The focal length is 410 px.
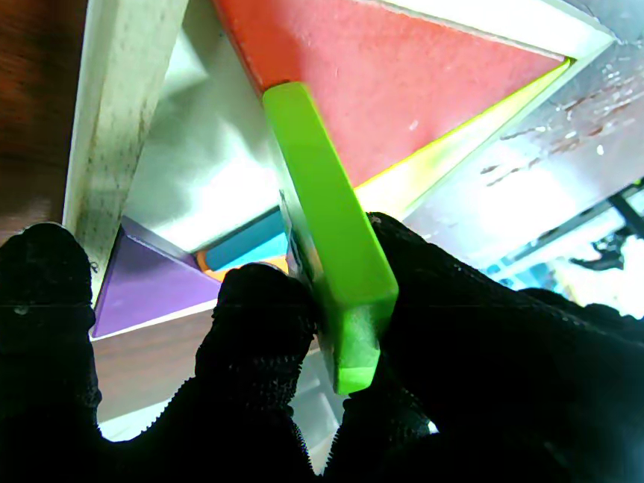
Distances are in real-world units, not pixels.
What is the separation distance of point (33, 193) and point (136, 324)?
0.260 feet

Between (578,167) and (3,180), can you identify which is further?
(578,167)

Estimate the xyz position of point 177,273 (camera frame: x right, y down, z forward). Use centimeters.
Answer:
(-5.1, 1.1, 13.8)

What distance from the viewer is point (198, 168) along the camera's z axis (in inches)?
4.34

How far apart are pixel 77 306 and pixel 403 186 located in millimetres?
131

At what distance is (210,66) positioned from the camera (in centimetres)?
8.2

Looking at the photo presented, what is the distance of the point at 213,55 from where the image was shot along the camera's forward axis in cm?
8.0

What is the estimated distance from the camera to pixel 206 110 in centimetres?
9.3

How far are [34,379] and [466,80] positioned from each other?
0.134m

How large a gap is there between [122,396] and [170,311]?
0.247 metres

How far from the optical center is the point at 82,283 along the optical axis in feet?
0.290

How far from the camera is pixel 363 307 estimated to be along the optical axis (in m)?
0.069

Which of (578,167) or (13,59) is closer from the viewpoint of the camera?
(13,59)

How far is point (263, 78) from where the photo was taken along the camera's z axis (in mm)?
80

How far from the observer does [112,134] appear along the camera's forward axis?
0.235 ft

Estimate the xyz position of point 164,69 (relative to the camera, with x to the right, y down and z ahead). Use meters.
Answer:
(-0.027, -0.029, 0.066)

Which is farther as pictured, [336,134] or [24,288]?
[336,134]

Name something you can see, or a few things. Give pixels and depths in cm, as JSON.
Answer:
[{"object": "green triangle", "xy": [332, 233], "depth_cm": 7.2}, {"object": "purple triangle", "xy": [147, 287], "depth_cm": 13.4}]
